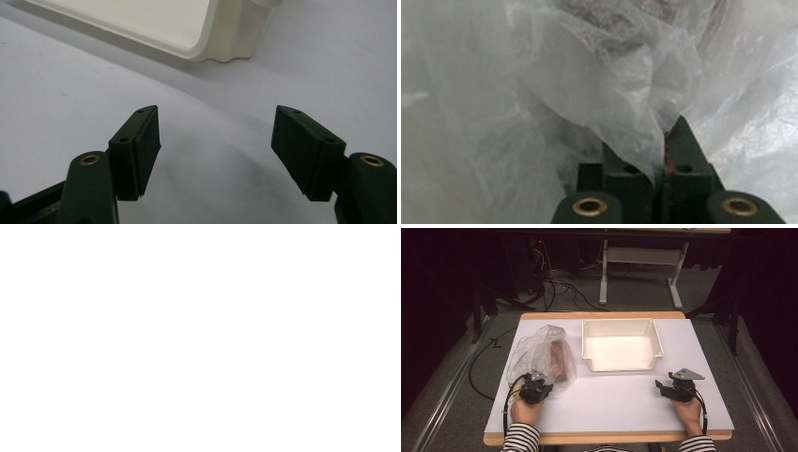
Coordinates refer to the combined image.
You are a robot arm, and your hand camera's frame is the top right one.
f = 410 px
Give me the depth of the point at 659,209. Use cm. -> Depth: 8.5 centimetres.
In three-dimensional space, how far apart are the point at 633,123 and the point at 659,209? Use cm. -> ~1.9 centimetres
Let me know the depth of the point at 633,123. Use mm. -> 90 millimetres, roughly.
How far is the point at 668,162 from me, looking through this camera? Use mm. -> Roughly 84 millimetres.
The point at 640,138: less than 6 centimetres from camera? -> No
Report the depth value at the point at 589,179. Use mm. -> Roughly 92 millimetres from the viewpoint.
